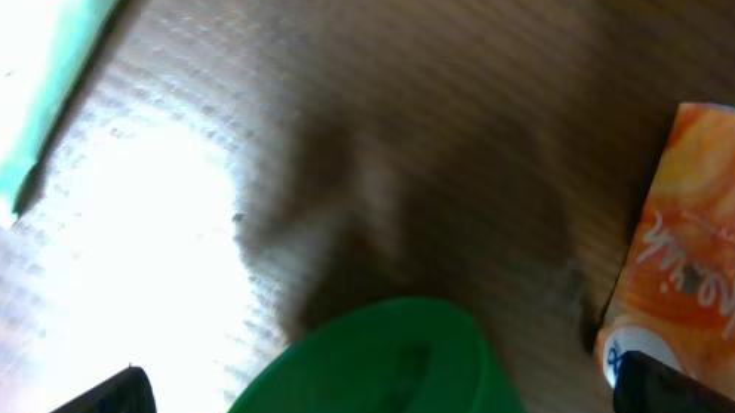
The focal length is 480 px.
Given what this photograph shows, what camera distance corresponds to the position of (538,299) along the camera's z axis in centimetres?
12.9

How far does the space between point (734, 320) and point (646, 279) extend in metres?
0.028

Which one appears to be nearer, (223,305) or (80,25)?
(80,25)

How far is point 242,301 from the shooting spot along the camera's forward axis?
5.03 inches

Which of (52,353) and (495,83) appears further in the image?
(52,353)

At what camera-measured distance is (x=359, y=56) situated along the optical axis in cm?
10.9

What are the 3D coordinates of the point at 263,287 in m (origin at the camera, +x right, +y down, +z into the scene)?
(-0.027, 0.022, 0.127)

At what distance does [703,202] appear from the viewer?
0.097 metres

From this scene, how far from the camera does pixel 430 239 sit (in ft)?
0.404

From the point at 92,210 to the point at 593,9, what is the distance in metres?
0.127

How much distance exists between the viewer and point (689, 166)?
0.340ft

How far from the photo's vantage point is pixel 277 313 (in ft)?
0.423

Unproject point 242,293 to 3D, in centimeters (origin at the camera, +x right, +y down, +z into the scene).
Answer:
(-3.3, 2.3, 12.7)

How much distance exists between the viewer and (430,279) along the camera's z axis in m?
0.127

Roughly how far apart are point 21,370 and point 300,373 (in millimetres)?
84

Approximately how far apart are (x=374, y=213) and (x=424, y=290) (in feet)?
0.085

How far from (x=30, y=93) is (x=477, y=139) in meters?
0.096

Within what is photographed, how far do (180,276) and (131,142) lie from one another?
0.036 m

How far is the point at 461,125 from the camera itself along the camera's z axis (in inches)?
4.49

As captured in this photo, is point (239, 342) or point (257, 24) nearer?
point (257, 24)

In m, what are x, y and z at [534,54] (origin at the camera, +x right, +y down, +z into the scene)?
(0.038, -0.034, 0.109)
